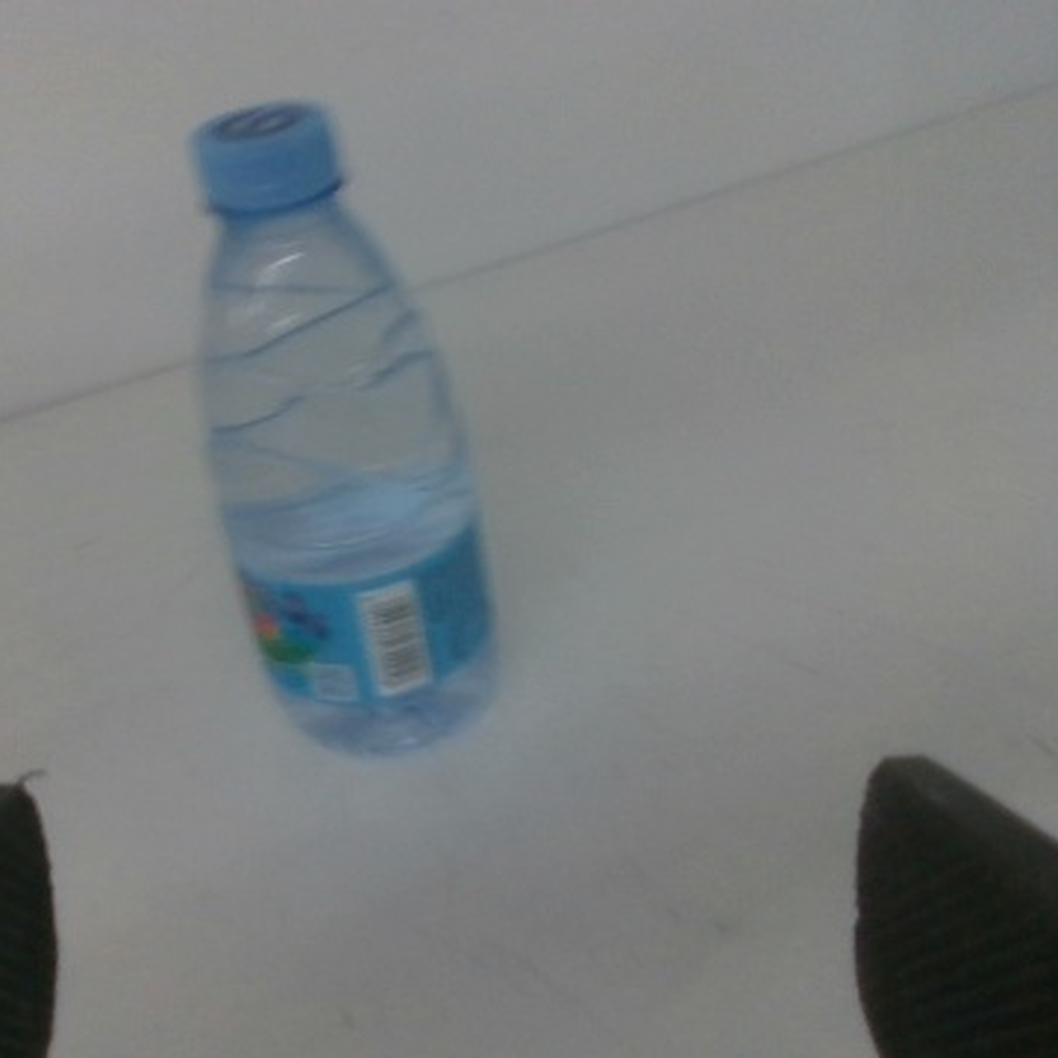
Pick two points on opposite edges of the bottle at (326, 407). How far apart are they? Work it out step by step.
Actual size ≈ 16.5 cm
Endpoints: (257, 106), (405, 747)
Size in the image = √((405 - 257)² + (747 - 106)²) = 658 px
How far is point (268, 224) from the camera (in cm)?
28.2
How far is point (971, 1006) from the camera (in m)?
0.10
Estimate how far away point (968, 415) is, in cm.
44.6
